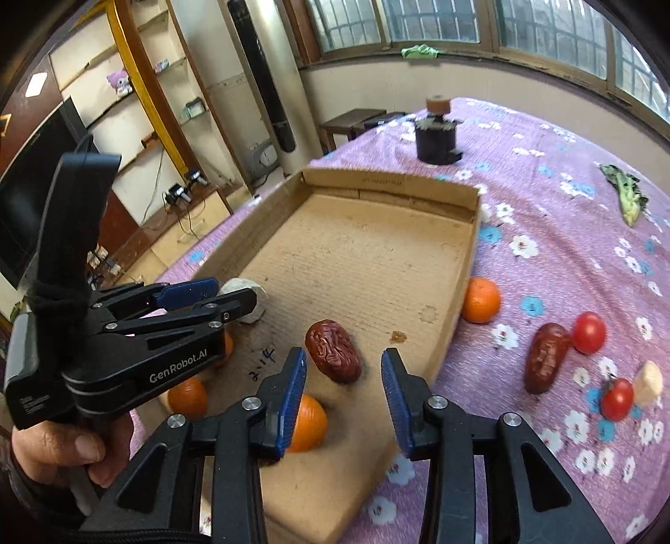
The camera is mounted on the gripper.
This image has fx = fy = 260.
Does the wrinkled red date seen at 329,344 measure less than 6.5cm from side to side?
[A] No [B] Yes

B

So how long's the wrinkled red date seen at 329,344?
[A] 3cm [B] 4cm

B

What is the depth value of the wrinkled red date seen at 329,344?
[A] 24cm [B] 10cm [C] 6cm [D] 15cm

D

